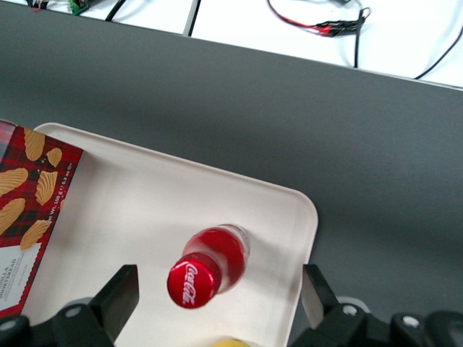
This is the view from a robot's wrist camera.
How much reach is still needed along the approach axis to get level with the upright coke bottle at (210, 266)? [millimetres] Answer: 13 millimetres
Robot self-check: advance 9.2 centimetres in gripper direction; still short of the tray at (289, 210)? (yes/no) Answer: yes
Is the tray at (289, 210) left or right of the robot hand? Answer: right
